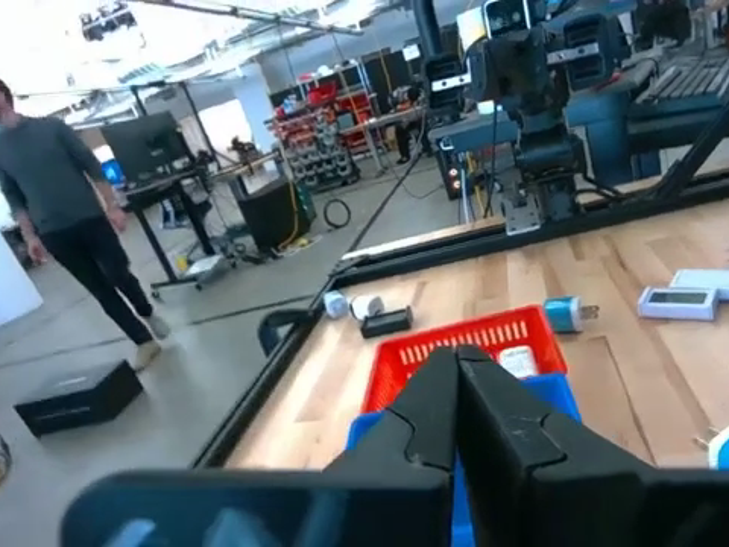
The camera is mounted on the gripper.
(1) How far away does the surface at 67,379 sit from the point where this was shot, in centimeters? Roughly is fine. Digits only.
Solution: 273
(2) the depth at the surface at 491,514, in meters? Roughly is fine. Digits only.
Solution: 0.07
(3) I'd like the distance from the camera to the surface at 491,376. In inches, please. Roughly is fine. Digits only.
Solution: 3
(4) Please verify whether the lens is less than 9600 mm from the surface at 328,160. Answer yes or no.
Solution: Yes.
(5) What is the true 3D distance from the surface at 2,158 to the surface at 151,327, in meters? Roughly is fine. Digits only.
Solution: 1.19
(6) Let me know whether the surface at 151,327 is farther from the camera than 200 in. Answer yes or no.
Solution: No.
